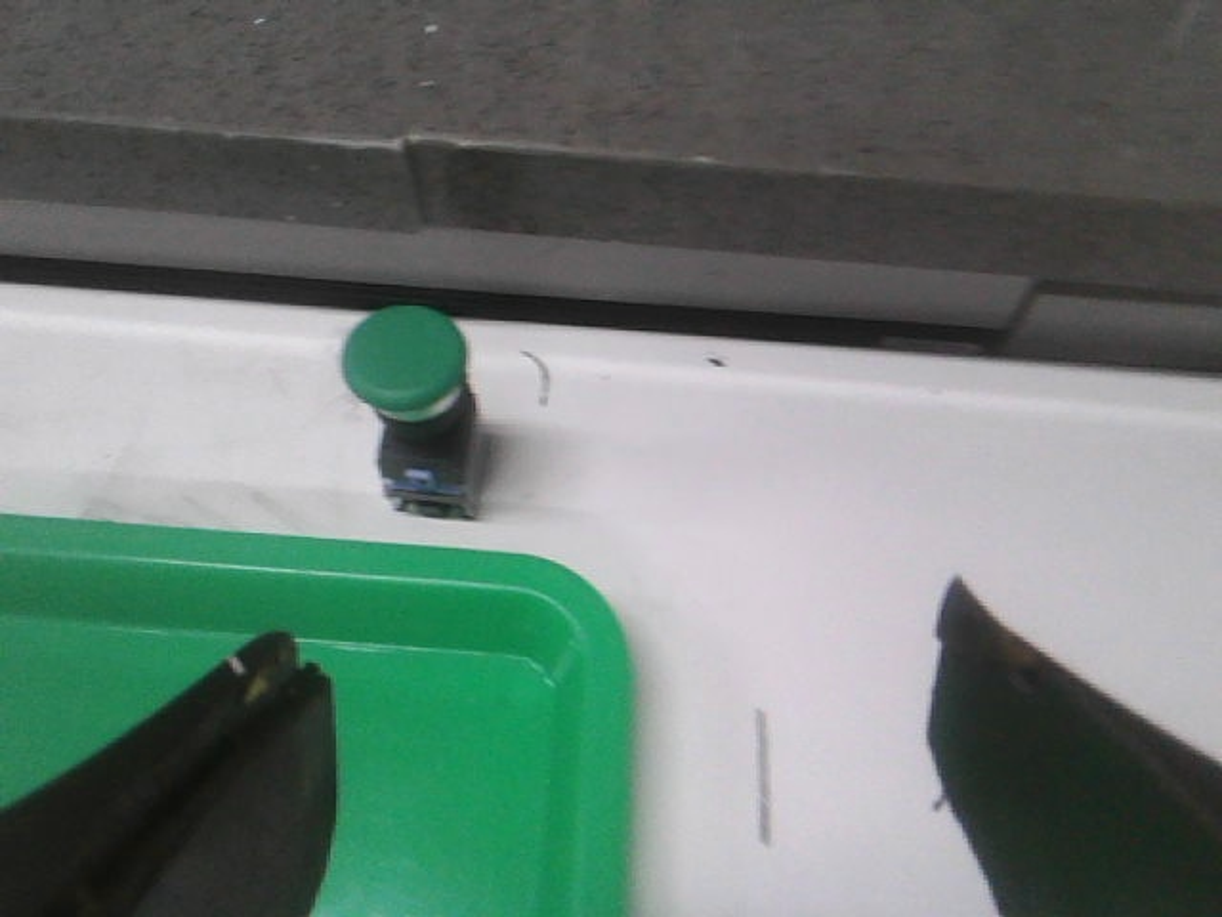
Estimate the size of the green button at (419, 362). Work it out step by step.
Actual size ≈ 3.5 cm
Edge pixels: (342, 362), (464, 362)
Size in pixels = 464 − 342 = 122 px
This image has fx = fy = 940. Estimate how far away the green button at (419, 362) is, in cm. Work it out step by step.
Distance = focal length × actual size ÷ size in pixels = 940 × 3.5 ÷ 122 = 27.0 cm
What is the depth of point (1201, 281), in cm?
32.6
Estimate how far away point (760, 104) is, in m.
0.319
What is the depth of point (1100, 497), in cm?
34.5
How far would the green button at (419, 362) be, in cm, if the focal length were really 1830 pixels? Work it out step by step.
Distance = focal length × actual size ÷ size in pixels = 1830 × 3.5 ÷ 122 = 52.5 cm
